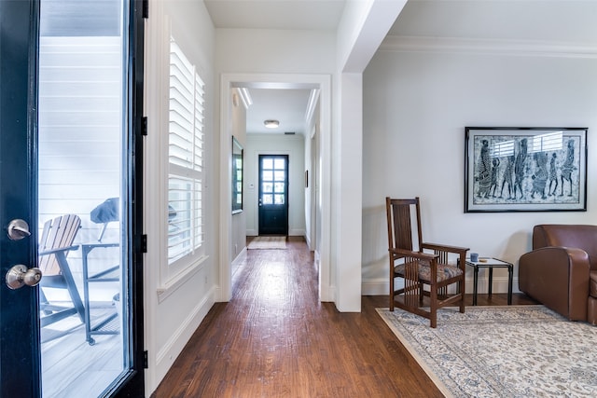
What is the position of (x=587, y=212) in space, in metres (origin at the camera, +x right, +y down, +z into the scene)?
(3.42, 0.15, 3.30)

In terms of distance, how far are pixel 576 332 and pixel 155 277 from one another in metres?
3.27

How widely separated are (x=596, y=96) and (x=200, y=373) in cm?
497

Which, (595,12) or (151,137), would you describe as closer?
(151,137)

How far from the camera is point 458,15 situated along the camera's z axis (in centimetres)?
270

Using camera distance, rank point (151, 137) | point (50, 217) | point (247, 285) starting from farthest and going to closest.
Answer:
point (247, 285) → point (151, 137) → point (50, 217)

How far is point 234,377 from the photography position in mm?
1716

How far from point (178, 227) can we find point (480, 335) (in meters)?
2.50

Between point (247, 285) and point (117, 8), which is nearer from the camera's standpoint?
point (117, 8)

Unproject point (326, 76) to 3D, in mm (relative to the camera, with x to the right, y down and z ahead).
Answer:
(300, -1287, 2932)

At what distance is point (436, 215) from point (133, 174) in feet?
10.0

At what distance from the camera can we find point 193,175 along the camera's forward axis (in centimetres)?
225

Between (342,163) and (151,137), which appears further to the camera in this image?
(342,163)

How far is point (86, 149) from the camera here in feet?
4.16

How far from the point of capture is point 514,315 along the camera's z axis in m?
2.62

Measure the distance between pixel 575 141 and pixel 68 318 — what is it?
4.83 m

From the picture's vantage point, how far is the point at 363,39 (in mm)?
2088

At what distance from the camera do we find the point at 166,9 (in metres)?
1.73

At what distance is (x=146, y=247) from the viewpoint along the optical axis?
1.55m

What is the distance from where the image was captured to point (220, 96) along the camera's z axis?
2.90 m

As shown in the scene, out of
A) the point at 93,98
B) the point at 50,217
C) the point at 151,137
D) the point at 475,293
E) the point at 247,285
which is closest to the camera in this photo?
the point at 50,217

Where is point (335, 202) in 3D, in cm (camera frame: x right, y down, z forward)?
(38, 4, 288)

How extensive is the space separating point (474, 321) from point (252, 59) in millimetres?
3324
